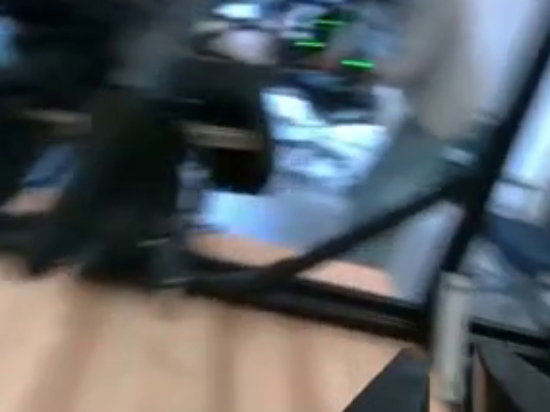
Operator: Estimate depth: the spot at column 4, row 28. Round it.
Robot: 29cm
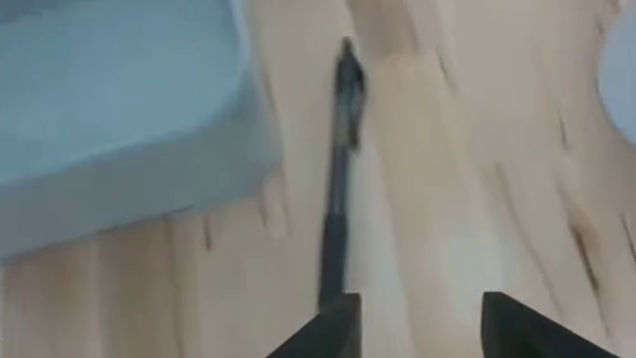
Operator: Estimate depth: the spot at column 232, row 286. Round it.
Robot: 23cm
